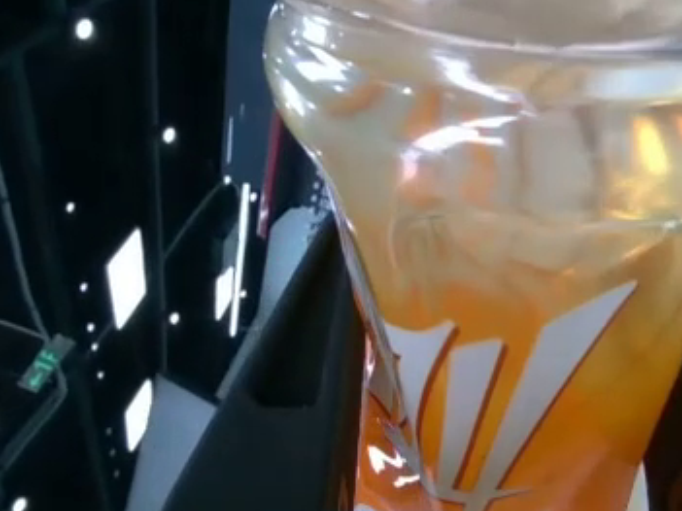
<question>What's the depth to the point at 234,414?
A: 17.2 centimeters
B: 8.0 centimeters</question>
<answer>B</answer>
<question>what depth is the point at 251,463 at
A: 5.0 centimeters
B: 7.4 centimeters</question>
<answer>B</answer>
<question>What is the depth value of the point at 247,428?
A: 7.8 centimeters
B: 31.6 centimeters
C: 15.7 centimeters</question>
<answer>A</answer>
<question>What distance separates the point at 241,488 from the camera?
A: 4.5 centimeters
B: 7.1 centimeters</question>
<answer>B</answer>
